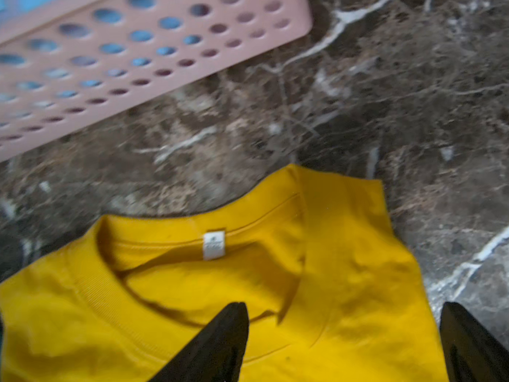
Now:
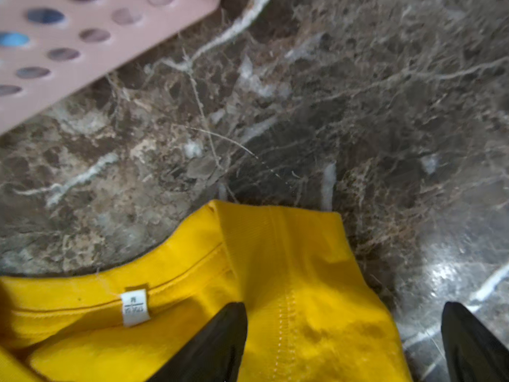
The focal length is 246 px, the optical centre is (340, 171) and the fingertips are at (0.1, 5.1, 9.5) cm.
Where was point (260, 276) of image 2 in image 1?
[323, 218]
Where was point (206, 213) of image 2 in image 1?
[284, 173]
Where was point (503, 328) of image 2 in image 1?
[498, 284]
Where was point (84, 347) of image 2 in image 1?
[175, 269]
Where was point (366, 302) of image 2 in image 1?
[398, 247]
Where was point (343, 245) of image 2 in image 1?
[381, 206]
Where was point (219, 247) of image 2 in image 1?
[290, 199]
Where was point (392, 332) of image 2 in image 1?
[416, 270]
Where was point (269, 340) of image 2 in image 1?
[327, 266]
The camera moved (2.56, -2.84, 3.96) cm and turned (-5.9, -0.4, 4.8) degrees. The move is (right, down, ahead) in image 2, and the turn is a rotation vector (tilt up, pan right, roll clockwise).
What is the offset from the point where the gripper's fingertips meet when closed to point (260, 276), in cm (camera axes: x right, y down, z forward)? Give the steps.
Same point in image 1: (323, 218)
Lens distortion: small
Corrected for the turn = (323, 218) rotated by (5.9, 0.4, -4.8) degrees = (328, 193)
Shift in y = 193 - 276 = -83 px
Pixels from centre = 193 - 171 = 22 px
Depth = (focal length × move down - pixels from centre × move ahead) / shift = (246 × (-2.84) - 22 × 3.96) / (-83) = (-698.64 - 87.12) / (-83) = -785.76 / (-83) = 9.5 cm
Right of the camera ≈ -3.1 cm
Down from the camera ≈ 3.8 cm
Offset = (right, down, depth) - fingertips = (-3.1, 3.8, 9.5) - (0.1, 5.1, 9.5) = (-3.2, -1.3, 0.0) cm
Would closing now pinch that exact spot? maybe
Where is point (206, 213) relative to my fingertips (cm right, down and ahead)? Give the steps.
Same point in image 1: (284, 173)
Lens distortion: small
Corrected for the turn = (284, 173) rotated by (5.9, 0.4, -4.8) degrees = (285, 152)
Shift in x = 285 - 206 = 79 px
Pixels from centre = 285 - 340 = -55 px
Depth = (focal length × move right - pixels from centre × move ahead) / shift = (246 × 2.56 - (-55) × 3.96) / 79 = (629.76 - (-217.8)) / 79 = 847.56 / 79 = 10.7 cm
Right of the camera = (x - centre x) × depth / focal length = (206 - 340) × 10.7 / 246 = -5.8 cm
Down from the camera = (y - centre y) × depth / focal length = (213 - 171) × 10.7 / 246 = 1.8 cm
Offset = (right, down, depth) - fingertips = (-5.8, 1.8, 10.7) - (0.1, 5.1, 9.5) = (-5.9, -3.3, 1.2) cm
Would closing now pinch that exact spot? no
